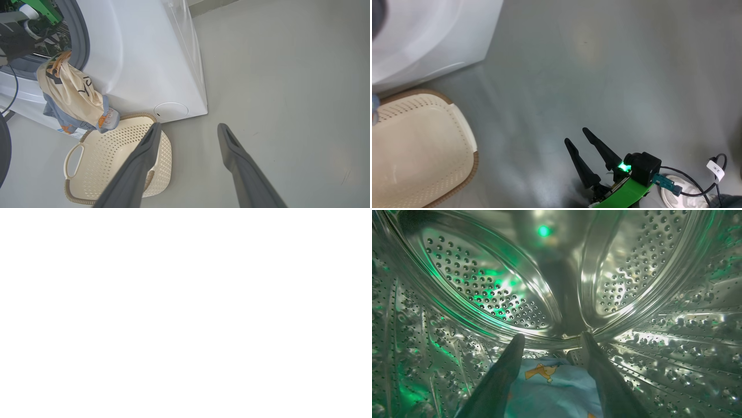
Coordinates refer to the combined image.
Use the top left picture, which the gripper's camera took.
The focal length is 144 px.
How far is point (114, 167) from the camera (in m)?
0.485
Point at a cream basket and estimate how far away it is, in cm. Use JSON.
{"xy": [115, 156], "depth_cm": 49.8}
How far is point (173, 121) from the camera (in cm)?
50.5
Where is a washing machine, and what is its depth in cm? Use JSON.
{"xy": [139, 58], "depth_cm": 27.8}
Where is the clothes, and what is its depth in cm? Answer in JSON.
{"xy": [75, 98], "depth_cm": 31.6}
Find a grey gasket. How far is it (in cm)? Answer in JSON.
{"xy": [78, 37], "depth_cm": 25.3}
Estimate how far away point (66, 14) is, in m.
0.222
